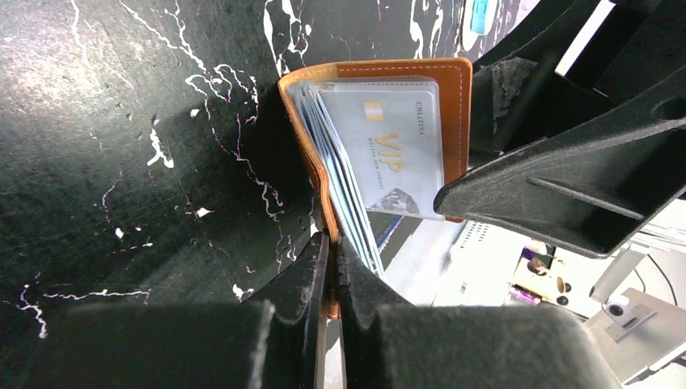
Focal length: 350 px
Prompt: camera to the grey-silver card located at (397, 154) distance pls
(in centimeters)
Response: 17.4

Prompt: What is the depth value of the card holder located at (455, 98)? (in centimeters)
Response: 14.7

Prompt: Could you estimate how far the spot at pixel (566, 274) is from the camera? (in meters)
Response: 2.712

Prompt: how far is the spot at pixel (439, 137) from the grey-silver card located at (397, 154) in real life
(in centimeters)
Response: 2.3

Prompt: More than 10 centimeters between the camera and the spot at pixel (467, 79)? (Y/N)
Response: Y

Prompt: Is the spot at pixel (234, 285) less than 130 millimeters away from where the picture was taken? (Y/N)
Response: N

